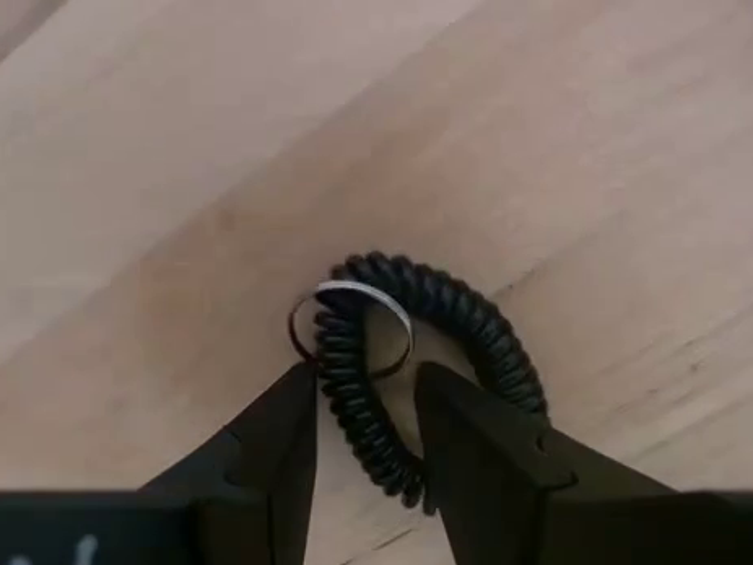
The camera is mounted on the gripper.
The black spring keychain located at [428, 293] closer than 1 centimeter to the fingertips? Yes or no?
no
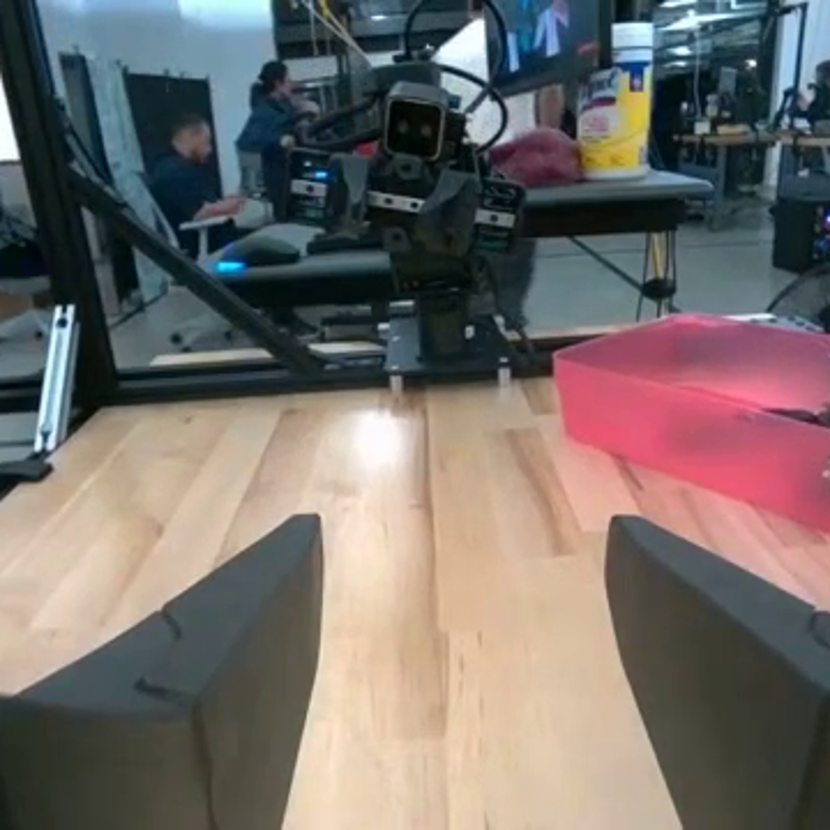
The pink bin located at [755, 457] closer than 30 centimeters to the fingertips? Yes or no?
no
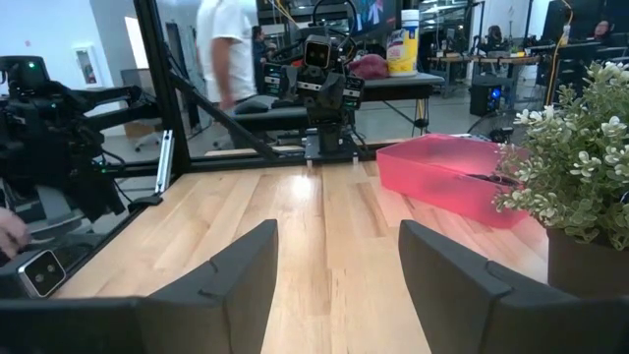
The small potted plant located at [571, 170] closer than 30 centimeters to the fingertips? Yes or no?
yes
